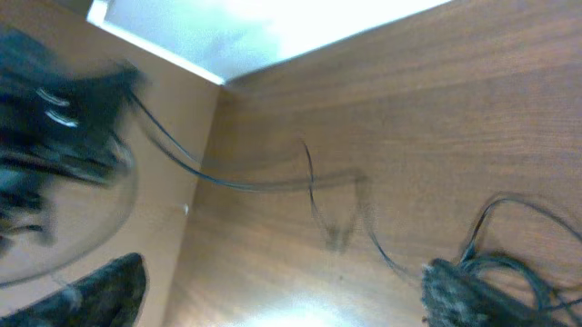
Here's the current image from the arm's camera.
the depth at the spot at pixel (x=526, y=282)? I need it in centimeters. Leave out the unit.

31.1

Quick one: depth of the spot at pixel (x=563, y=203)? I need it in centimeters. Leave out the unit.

30.8

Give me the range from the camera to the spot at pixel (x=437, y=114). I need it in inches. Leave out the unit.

16.9

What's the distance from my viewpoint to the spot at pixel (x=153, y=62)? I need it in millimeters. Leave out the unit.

831

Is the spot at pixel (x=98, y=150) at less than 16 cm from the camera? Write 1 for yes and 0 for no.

0

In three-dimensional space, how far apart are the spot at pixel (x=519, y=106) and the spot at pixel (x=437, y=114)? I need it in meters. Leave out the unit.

0.097

